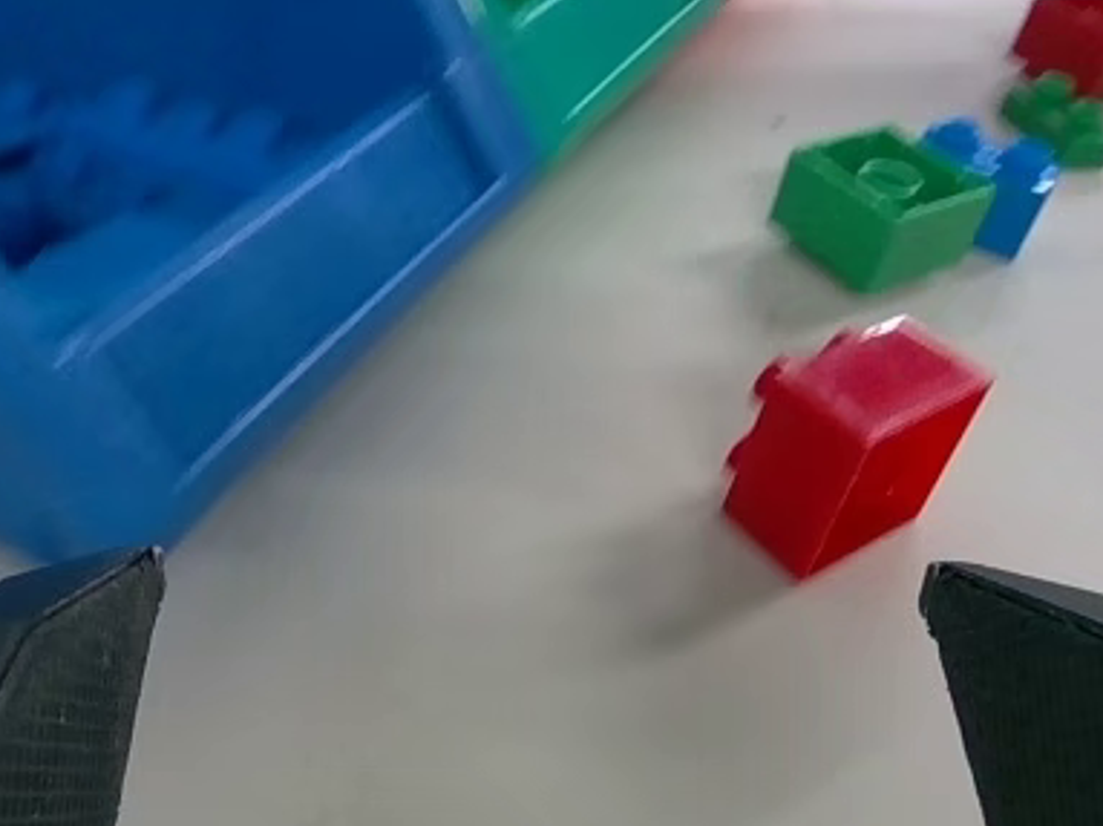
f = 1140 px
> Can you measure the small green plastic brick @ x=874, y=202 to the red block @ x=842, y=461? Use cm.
9.7 cm
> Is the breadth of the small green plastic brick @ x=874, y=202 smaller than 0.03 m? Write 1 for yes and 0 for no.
0
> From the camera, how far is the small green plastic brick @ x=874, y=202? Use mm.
245 mm
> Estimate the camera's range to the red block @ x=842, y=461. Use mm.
174 mm
